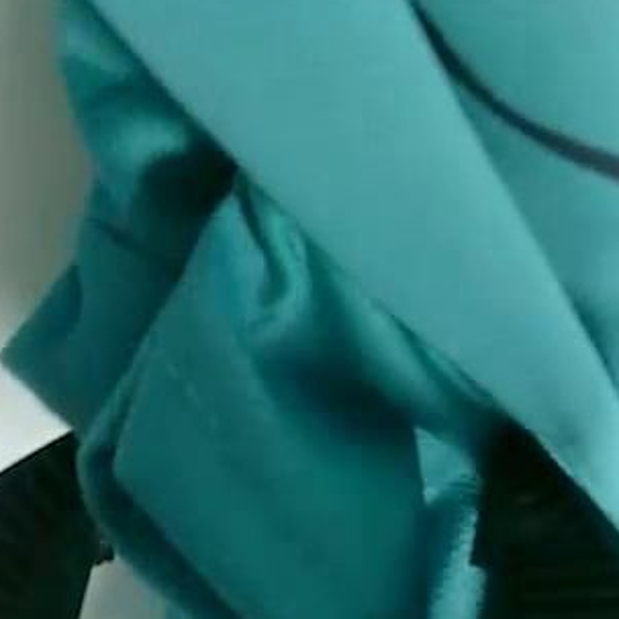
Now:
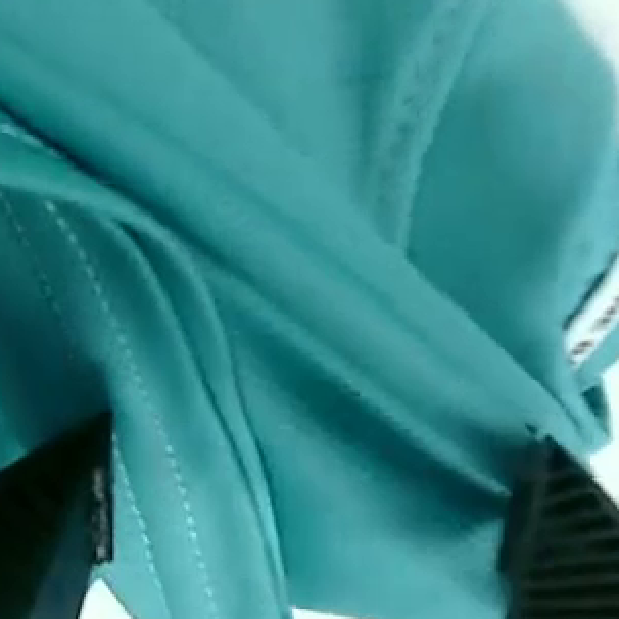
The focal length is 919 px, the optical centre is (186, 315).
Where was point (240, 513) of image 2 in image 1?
out of view
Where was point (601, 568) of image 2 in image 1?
on the gripper
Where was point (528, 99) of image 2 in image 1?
out of view
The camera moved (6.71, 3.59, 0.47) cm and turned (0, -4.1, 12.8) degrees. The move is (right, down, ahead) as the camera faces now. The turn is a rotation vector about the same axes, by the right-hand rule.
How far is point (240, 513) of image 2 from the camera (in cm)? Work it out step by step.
Match in image 1: out of view, so can't triangulate
Depth ≈ 13.5 cm
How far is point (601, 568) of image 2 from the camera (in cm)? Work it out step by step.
Match in image 1: it moves with the camera, so can't triangulate
Depth ≈ 9.6 cm
